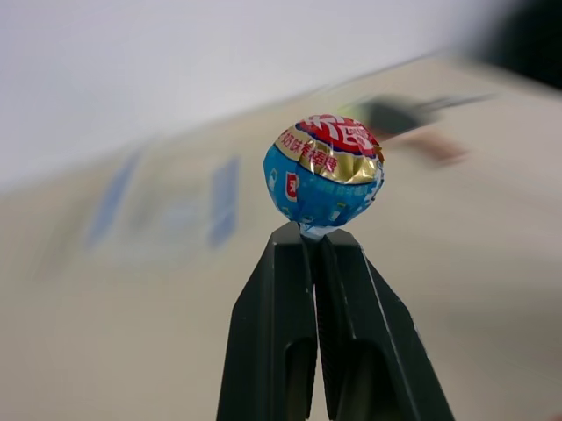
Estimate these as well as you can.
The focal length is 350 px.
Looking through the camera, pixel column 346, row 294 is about 0.068m away.
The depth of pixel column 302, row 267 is 0.075m.
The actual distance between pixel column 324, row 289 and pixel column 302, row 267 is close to 0.007m.
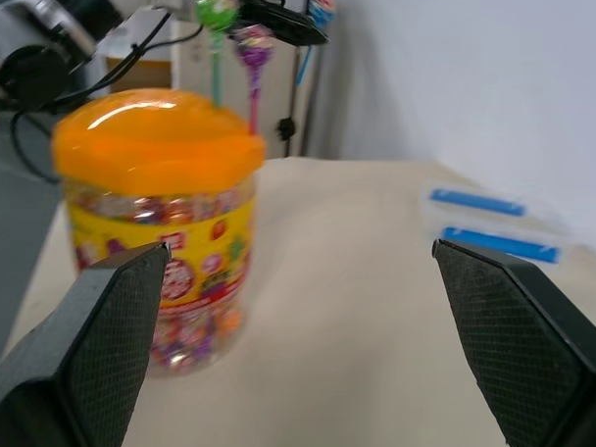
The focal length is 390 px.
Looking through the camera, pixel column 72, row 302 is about 0.065m away.
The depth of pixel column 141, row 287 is 0.082m.
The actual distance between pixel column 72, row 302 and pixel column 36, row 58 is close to 0.322m.
